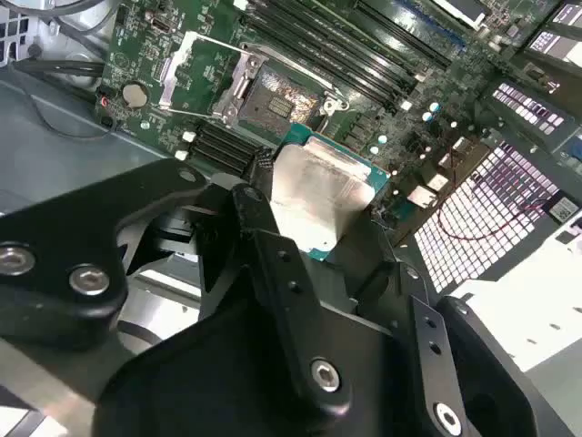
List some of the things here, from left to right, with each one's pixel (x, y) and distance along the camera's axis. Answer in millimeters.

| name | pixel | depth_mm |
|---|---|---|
| black cable | [67, 30] | 292 |
| black cable | [77, 68] | 305 |
| black cable | [135, 330] | 374 |
| green computer motherboard | [210, 85] | 303 |

